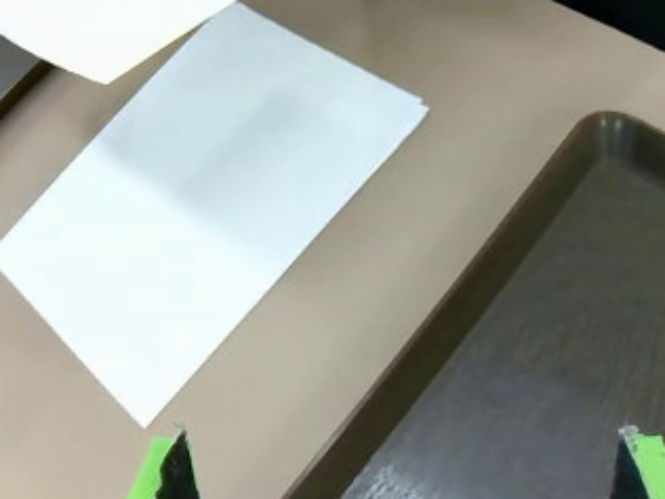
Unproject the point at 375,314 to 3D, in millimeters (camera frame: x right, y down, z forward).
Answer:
(27, 41, 476)

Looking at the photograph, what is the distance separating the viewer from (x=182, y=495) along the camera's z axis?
12.8cm

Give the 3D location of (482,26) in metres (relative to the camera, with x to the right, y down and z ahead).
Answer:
(0.114, -0.172, 0.560)

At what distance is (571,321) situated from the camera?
17.25 inches

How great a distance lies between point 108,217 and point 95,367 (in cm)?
11.8

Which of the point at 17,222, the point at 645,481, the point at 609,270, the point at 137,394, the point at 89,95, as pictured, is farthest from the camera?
the point at 89,95

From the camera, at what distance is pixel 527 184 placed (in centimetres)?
49.0

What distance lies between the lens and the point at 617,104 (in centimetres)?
50.1

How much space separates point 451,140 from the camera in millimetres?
520

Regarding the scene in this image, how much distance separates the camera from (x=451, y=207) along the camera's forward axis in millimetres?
496

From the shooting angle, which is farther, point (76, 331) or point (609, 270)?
point (76, 331)

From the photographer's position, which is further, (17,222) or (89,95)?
(89,95)

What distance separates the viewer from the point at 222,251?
0.523m

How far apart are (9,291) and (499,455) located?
38.2cm

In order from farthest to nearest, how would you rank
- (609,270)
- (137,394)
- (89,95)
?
(89,95)
(137,394)
(609,270)

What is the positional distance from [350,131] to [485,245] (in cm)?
14.9

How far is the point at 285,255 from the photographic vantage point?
0.510 metres

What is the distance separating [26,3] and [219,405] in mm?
286

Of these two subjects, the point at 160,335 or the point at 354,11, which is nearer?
the point at 160,335

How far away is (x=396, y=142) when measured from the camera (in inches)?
20.81

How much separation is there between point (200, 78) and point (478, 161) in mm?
241

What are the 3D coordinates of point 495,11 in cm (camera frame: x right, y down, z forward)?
(12.6, -18.6, 56.3)

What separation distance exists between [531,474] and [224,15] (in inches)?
17.54
